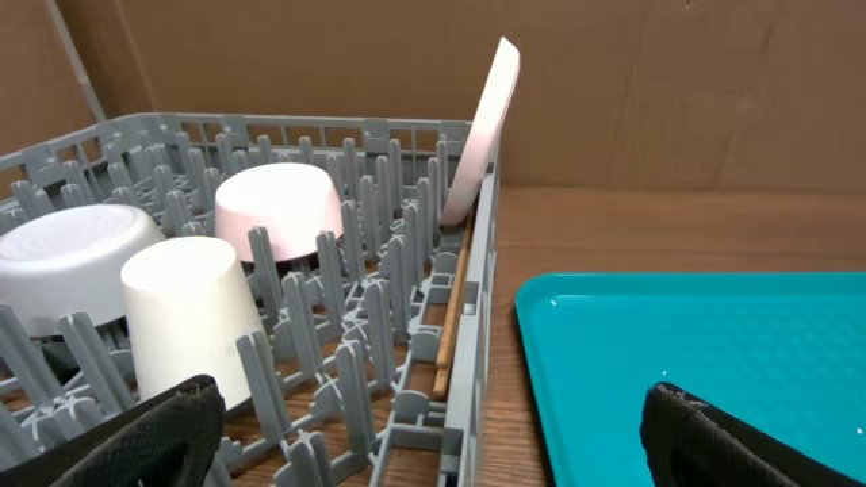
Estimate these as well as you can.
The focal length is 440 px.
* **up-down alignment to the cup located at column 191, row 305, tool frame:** down by 2.0 in
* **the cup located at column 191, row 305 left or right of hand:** left
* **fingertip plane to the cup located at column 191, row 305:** 4.5 in
